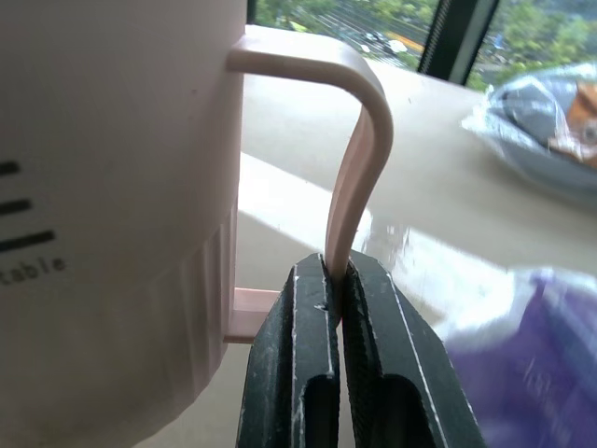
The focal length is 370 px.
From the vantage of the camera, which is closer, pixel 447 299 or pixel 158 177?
pixel 158 177

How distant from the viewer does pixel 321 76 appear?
6.3 centimetres

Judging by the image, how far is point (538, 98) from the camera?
0.970ft

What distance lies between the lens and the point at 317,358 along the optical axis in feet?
0.20

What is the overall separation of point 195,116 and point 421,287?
16.1 cm

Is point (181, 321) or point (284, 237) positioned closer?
point (181, 321)

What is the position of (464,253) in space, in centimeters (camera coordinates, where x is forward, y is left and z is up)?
(21.4, -10.1, -1.8)

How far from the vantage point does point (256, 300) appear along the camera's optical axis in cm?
11.4

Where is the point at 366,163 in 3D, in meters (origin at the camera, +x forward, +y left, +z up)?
(0.070, -0.014, 0.011)

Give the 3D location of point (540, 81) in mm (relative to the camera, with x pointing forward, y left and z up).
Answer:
(304, -209, 119)

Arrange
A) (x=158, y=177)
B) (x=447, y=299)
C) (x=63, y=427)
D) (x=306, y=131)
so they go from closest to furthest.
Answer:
1. (x=158, y=177)
2. (x=63, y=427)
3. (x=447, y=299)
4. (x=306, y=131)

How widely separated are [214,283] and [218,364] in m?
0.04

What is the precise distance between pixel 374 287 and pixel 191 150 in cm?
4.5

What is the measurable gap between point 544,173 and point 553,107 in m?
0.05

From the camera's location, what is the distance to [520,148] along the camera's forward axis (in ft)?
0.92

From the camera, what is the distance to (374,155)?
0.224 ft

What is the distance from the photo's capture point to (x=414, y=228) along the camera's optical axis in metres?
0.23

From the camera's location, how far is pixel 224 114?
68mm

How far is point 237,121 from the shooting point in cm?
7.4

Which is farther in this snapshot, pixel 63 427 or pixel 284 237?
pixel 284 237

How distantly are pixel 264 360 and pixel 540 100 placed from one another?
1.097ft

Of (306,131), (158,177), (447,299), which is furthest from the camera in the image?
(306,131)
